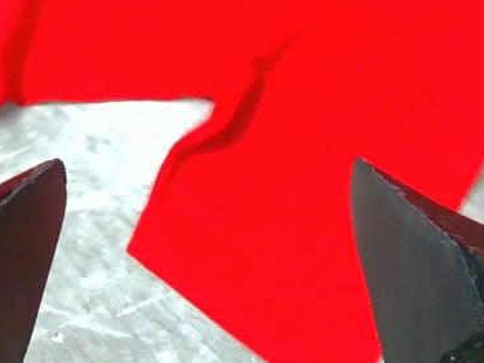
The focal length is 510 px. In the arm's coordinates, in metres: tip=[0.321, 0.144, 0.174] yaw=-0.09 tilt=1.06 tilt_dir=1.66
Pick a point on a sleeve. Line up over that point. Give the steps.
Sleeve: pixel (316, 229)
Where the gripper would land: (302, 180)
Error right in the picture ≈ 0.007 m
Error up in the picture ≈ -0.027 m
Picture right, in the arm's axes = (cos(yaw), sin(yaw)) = (cos(-0.09), sin(-0.09)) = (0.996, -0.090)
Picture up, in the arm's axes = (-sin(yaw), cos(yaw)) = (0.090, 0.996)
Move = error right × picture right + error up × picture up = 0.007 × (0.996, -0.090) + (-0.027) × (0.090, 0.996) = (0.005, -0.028) m
New position = tip + move = (0.321, 0.144) + (0.005, -0.028) = (0.326, 0.116) m
Length of the move = √(0.005² + (-0.028)²) = 0.028 m
Lined up before moving (within 0.02 m)? 0.028 ≥ 0.02, so no
